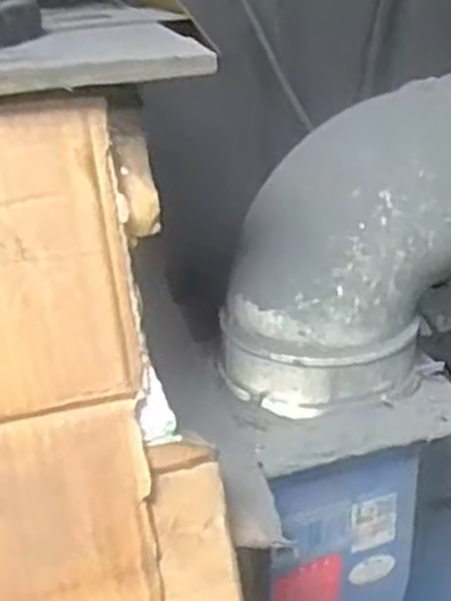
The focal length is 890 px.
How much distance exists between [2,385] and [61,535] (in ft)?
0.271

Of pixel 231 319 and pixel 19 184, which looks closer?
pixel 19 184

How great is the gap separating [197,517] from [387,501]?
0.966 ft

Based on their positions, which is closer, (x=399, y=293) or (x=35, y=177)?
(x=35, y=177)

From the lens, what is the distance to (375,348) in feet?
2.225

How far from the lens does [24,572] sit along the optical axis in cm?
44.0

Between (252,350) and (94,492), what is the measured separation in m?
0.263

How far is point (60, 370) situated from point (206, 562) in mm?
134

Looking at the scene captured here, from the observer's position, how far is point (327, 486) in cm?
70.5

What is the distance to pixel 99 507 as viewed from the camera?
458 mm

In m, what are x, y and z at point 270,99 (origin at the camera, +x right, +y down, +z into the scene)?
(0.069, -0.300, 1.363)

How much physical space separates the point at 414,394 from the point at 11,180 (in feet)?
1.316

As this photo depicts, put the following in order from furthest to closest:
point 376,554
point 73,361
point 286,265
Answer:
1. point 376,554
2. point 286,265
3. point 73,361

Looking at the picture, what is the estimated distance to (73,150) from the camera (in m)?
0.481

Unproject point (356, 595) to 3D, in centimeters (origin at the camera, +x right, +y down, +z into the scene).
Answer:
(11.7, 26.5, 77.4)

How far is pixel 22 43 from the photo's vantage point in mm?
529

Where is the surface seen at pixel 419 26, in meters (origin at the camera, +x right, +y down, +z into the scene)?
(0.296, -0.413, 1.381)

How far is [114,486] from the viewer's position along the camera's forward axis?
46.4 centimetres

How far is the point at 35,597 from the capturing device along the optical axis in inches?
17.37

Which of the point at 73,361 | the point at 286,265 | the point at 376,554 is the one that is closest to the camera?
the point at 73,361

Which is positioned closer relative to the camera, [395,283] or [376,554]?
[395,283]

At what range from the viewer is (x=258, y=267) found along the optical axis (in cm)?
68.1

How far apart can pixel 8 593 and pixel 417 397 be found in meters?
0.399
